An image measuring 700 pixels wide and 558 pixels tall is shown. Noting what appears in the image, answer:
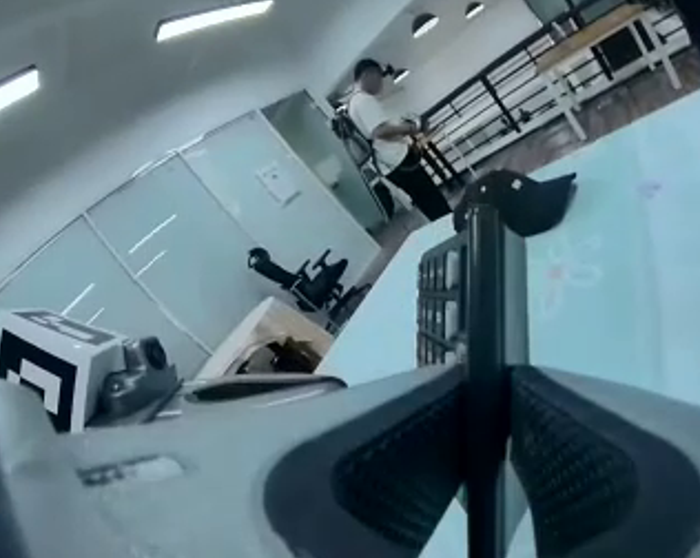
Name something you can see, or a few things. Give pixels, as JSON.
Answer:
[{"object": "calculator", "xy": [492, 291]}]

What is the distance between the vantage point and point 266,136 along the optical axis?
3.754 m

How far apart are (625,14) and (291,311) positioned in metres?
3.234

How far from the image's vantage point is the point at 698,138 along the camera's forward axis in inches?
10.74

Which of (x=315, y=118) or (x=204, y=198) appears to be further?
(x=315, y=118)

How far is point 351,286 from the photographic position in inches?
157.71

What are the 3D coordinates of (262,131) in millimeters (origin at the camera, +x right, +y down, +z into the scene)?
(-1063, -1571, 3733)

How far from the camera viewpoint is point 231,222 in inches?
135.03

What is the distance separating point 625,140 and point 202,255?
11.172 feet

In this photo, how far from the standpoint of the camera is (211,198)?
337.0 centimetres

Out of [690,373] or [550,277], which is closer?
[690,373]

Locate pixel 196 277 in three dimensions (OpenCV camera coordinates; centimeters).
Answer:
(-139.1, 2.7, 323.4)

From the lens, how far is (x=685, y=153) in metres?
0.285

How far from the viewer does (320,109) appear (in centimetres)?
426.4

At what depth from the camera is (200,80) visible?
3442 mm

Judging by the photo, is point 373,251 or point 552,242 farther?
point 373,251

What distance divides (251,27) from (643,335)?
4900mm

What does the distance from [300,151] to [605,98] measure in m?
3.580
